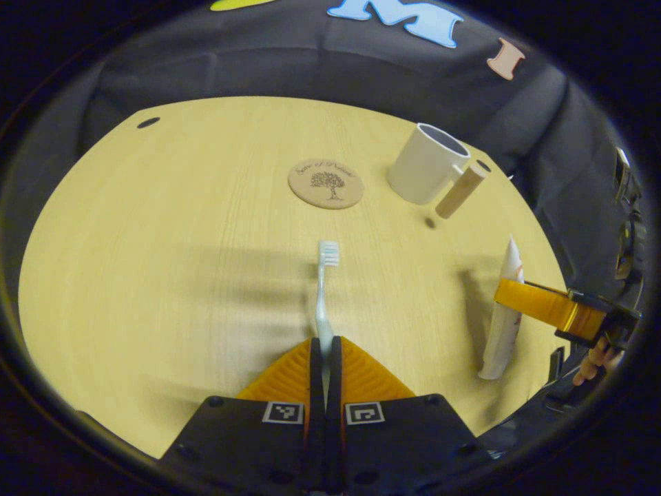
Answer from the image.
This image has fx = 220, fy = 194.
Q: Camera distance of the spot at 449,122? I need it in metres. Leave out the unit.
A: 0.588
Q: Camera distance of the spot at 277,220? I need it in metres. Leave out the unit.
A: 0.234
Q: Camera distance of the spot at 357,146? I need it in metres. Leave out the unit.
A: 0.364
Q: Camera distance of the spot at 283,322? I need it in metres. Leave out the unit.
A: 0.178
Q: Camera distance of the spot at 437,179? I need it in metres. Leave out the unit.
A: 0.256
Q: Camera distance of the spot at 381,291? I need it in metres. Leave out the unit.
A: 0.218
